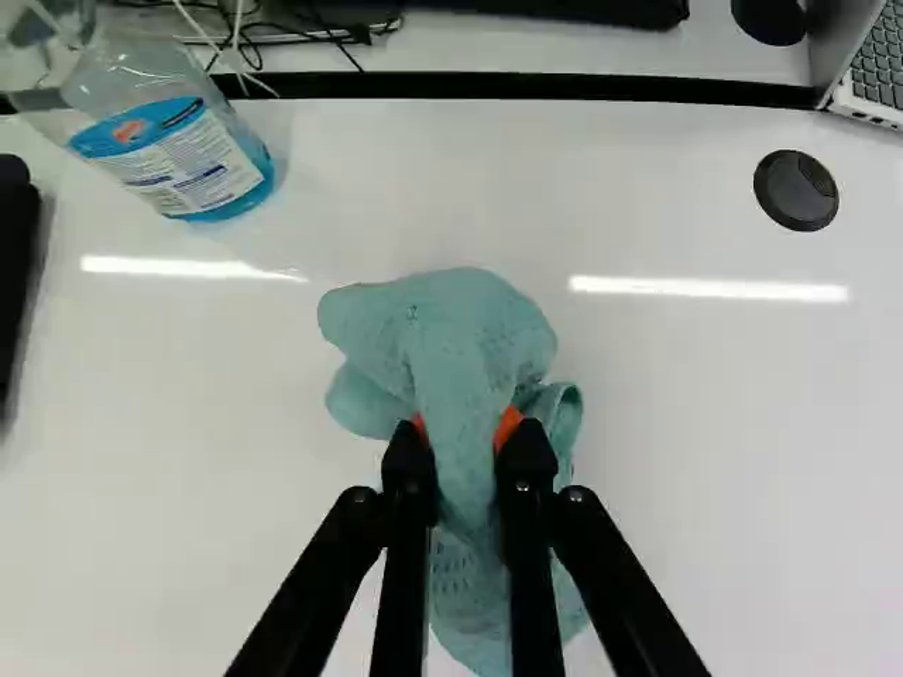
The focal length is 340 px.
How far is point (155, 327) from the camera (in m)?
0.307
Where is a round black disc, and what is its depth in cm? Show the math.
Location: (796, 191)
Endpoints: (764, 158), (828, 223)
Apparent span = sqrt((828 - 764)^2 + (223 - 158)^2) = 91 px
Real span: about 9.0 cm
Depth = focal length * real span / apparent span = 340 * 9.0 / 91 = 33.6 cm
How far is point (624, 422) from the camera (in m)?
0.294
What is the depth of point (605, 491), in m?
0.285
